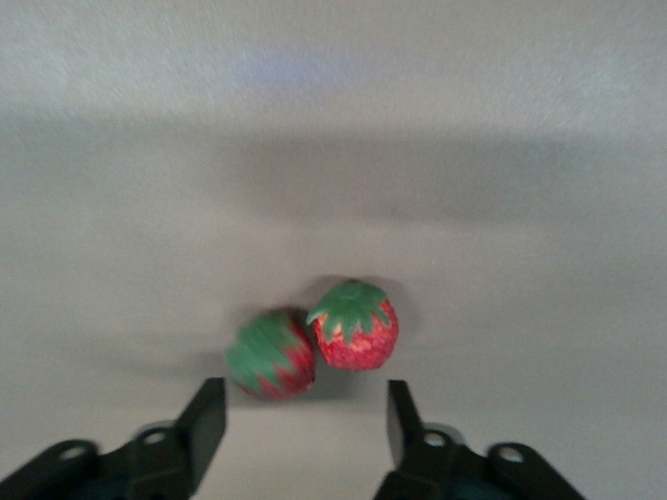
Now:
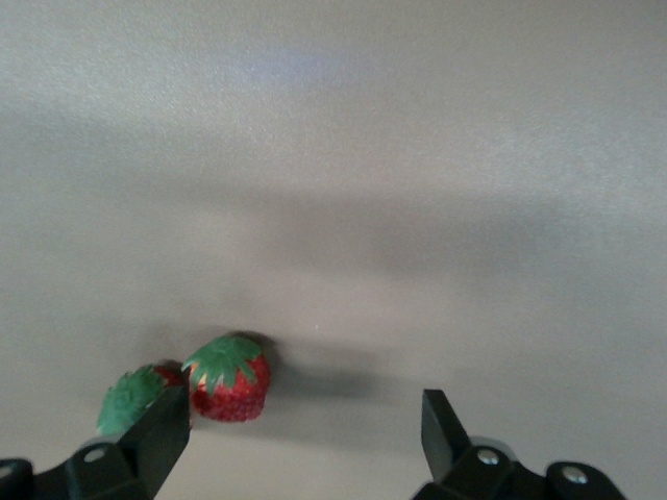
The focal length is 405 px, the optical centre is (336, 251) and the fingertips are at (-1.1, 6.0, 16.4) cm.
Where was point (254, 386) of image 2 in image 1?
[389, 330]
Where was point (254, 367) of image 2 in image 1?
[386, 310]
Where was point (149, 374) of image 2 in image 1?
[269, 330]
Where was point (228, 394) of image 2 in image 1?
[366, 340]
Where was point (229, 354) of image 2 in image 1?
[360, 300]
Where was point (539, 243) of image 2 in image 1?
out of view
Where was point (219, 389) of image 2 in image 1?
[357, 335]
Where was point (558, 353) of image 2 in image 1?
out of view
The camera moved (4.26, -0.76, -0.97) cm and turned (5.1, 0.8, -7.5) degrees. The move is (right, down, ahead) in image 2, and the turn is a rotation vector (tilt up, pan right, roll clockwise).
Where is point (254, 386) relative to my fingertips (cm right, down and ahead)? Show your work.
In image 1: (389, 330)
Lens distortion: small
Without the rotation = (389, 330) rotated by (-5.1, -0.8, 7.5) degrees = (371, 374)
Parallax in x = 371 − 254 = 117 px
Pixels from centre = 371 − 336 = 35 px
Depth = (focal length × move right − pixels from centre × move ahead) / parallax = (405 × 4.26 − 35 × (-0.97)) / 117 = (1725.3 − (-33.95)) / 117 = 1759.25 / 117 = 15.0 cm
Right of the camera = (x − centre x) × depth / focal length = (254 − 336) × 15.0 / 405 = -3.0 cm
Down from the camera = (y − centre y) × depth / focal length = (386 − 251) × 15.0 / 405 = 5.0 cm
Offset = (right, down, depth) − fingertips = (-3.0, 5.0, 15.0) − (-1.1, 6.0, 16.4) = (-1.9, -1.0, -1.4) cm
Between the fingers? maybe
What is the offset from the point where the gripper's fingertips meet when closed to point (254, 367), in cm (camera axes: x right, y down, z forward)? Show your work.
In image 1: (386, 310)
Lens distortion: small
Without the rotation = (386, 310) rotated by (-5.1, -0.8, 7.5) degrees = (370, 353)
Parallax in x = 370 − 254 = 116 px
Pixels from centre = 370 − 336 = 34 px
Depth = (focal length × move right − pixels from centre × move ahead) / parallax = (405 × 4.26 − 34 × (-0.97)) / 116 = (1725.3 − (-32.98)) / 116 = 1758.28 / 116 = 15.2 cm
Right of the camera = (x − centre x) × depth / focal length = (254 − 336) × 15.2 / 405 = -3.1 cm
Down from the camera = (y − centre y) × depth / focal length = (367 − 251) × 15.2 / 405 = 4.4 cm
Offset = (right, down, depth) − fingertips = (-3.1, 4.4, 15.2) − (-1.1, 6.0, 16.4) = (-2.0, -1.6, -1.2) cm
Between the fingers? maybe
